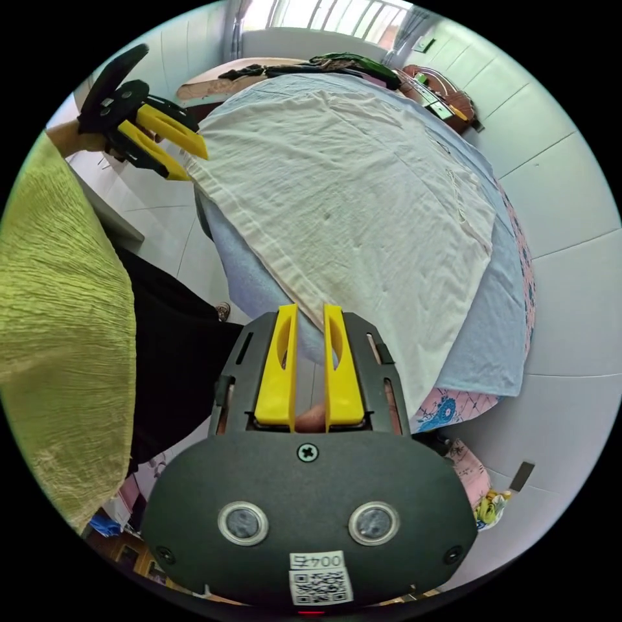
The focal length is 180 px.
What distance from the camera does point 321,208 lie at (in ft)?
0.81

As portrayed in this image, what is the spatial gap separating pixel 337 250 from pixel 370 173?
0.20m

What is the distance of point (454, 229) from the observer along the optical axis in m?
0.31

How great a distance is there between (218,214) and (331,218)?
166 mm

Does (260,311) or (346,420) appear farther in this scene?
(260,311)

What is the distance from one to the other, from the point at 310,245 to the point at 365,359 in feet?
0.65

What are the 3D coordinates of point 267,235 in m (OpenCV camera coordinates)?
(-0.056, -0.106, 0.226)

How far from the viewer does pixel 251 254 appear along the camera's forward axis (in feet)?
0.73

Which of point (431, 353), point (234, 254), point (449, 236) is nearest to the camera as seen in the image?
point (234, 254)

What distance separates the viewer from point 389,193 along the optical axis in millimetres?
279

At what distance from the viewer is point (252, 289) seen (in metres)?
0.22

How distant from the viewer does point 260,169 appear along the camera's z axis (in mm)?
236

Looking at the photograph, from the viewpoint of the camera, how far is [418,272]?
269 mm

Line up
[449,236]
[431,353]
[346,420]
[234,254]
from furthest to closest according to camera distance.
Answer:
1. [449,236]
2. [431,353]
3. [234,254]
4. [346,420]

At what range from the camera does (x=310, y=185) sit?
249 mm

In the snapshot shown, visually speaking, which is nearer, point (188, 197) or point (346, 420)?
point (346, 420)

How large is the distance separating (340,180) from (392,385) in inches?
12.81

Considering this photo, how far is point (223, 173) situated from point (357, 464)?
363 millimetres

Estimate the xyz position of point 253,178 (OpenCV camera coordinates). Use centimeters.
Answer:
(-9.0, -21.6, 23.2)

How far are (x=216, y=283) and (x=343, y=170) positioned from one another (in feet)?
3.40

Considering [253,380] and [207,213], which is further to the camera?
[207,213]

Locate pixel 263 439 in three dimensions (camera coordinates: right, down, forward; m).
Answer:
(-0.014, 0.039, 0.047)

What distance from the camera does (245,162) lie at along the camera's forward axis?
23.2 cm
